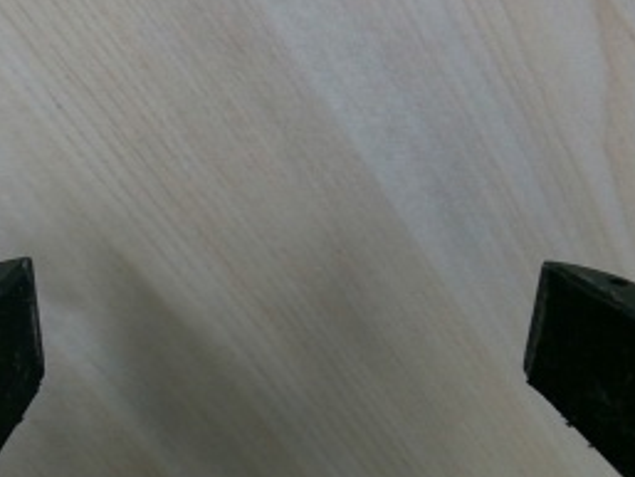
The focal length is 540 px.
Tell me whether the surface at (413, 77) is closer to the camera than the surface at (510, 404). True or false?
Answer:
true
How far is the surface at (418, 179) away from the surface at (147, 132)? (in millimeters)
Answer:
64
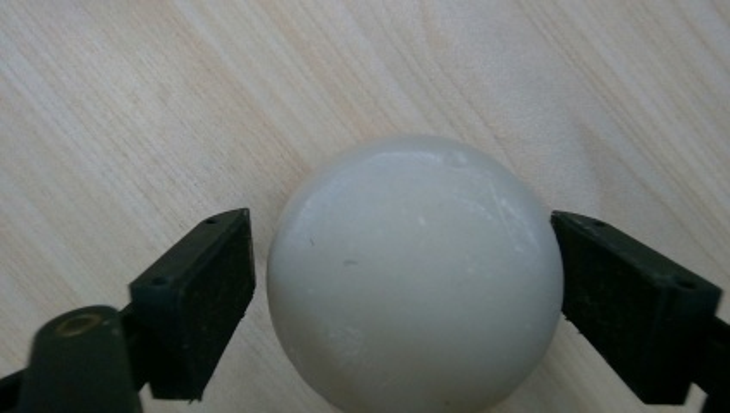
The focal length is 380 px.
How far is the surface at (407, 128) away from the surface at (83, 243)? (in millimeters)
Answer:
106
